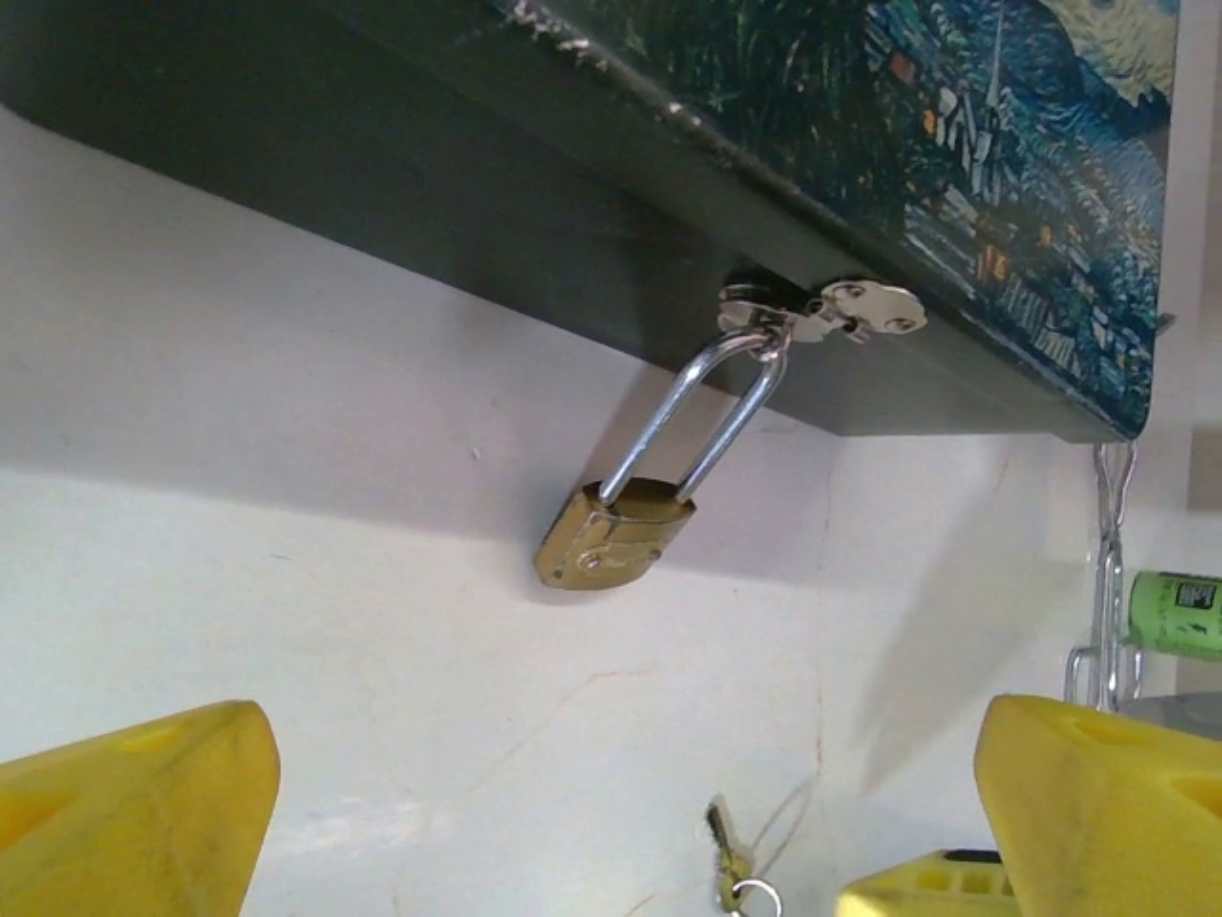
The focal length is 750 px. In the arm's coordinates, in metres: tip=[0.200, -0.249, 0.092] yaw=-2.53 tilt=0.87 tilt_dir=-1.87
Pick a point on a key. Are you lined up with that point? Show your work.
Key: at (724, 870)
Where the gripper would land if lowered straight down: (372, 638)
Error right in the image ≈ 0.106 m
Error up in the image ≈ -0.083 m
Image right, in the arm's axes = (cos(yaw), sin(yaw)) = (cos(-2.53), sin(-2.53)) = (-0.819, -0.574)
Image up, in the arm's axes = (-sin(yaw), cos(yaw)) = (0.574, -0.819)
Move = error right × image right + error up × image up = 0.106 × (-0.819, -0.574) + (-0.083) × (0.574, -0.819) = (-0.134, 0.007) m
Goal = tip + move = (0.200, -0.249) + (-0.134, 0.007) = (0.066, -0.242) m
Length of the move = √((-0.134)² + 0.007²) = 0.134 m
Lined up (within 0.02 m)? 0.134 ≥ 0.02, so no
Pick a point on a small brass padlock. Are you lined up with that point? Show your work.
Small brass padlock: at (611, 541)
Where the gripper would land if lowered straight down: (372, 638)
Error right in the image ≈ 0.044 m
Error up in the image ≈ 0.018 m
Image right, in the arm's axes = (cos(yaw), sin(yaw)) = (cos(-2.53), sin(-2.53)) = (-0.819, -0.574)
Image up, in the arm's axes = (-sin(yaw), cos(yaw)) = (0.574, -0.819)
Move = error right × image right + error up × image up = 0.044 × (-0.819, -0.574) + 0.018 × (0.574, -0.819) = (-0.026, -0.040) m
Goal = tip + move = (0.200, -0.249) + (-0.026, -0.040) = (0.174, -0.289) m
Length of the move = √((-0.026)² + (-0.040)²) = 0.048 m
Lined up (within 0.02 m)? 0.048 ≥ 0.02, so no
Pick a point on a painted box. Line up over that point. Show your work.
Painted box: at (955, 151)
Where the gripper would land if lowered straight down: (372, 638)
Error right in the image ≈ 0.061 m
Error up in the image ≈ 0.085 m
Image right, in the arm's axes = (cos(yaw), sin(yaw)) = (cos(-2.53), sin(-2.53)) = (-0.819, -0.574)
Image up, in the arm's axes = (-sin(yaw), cos(yaw)) = (0.574, -0.819)
Move = error right × image right + error up × image up = 0.061 × (-0.819, -0.574) + 0.085 × (0.574, -0.819) = (-0.001, -0.105) m
Goal = tip + move = (0.200, -0.249) + (-0.001, -0.105) = (0.199, -0.354) m
Length of the move = √((-0.001)² + (-0.105)²) = 0.105 m
Lined up already (within 0.02 m)? 0.105 ≥ 0.02, so no
